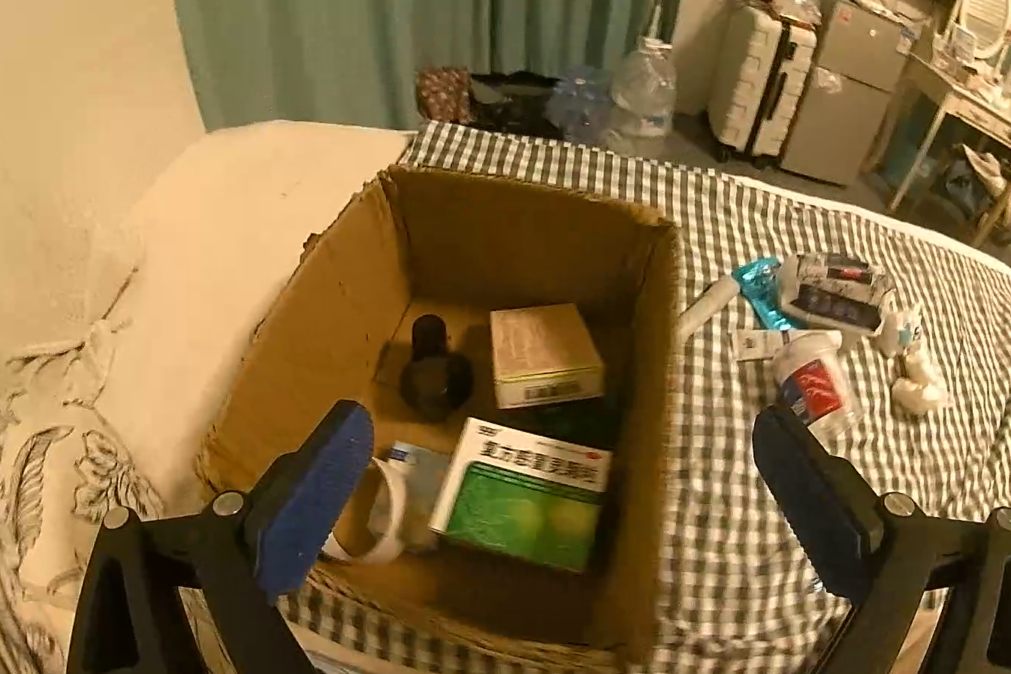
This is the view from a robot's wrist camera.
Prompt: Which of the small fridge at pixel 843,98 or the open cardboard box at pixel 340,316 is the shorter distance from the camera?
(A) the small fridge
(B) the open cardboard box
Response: B

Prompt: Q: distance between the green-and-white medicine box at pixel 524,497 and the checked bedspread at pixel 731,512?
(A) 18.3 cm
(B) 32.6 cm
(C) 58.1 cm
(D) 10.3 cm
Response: A

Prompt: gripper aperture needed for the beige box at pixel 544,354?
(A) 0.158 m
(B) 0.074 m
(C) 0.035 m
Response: B

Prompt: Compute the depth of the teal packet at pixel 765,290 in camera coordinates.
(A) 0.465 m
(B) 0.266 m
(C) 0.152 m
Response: A

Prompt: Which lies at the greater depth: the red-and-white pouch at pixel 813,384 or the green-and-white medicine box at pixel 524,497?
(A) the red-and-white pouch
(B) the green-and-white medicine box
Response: A

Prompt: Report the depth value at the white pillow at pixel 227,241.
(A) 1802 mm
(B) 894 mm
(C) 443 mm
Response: C

